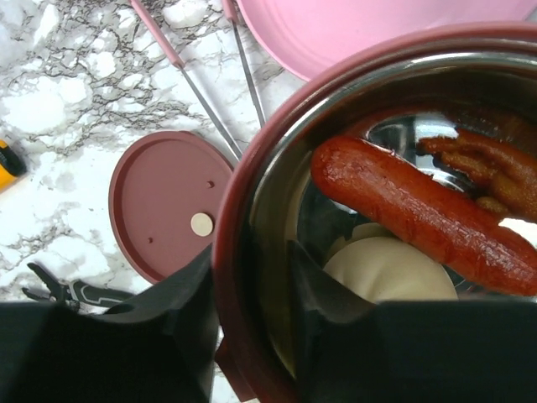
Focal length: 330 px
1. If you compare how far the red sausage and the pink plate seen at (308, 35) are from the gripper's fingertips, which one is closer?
The red sausage
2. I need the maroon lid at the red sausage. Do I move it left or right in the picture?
Right
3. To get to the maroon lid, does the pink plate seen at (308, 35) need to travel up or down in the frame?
Down
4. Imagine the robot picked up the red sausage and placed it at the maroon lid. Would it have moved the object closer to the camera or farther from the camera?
Farther
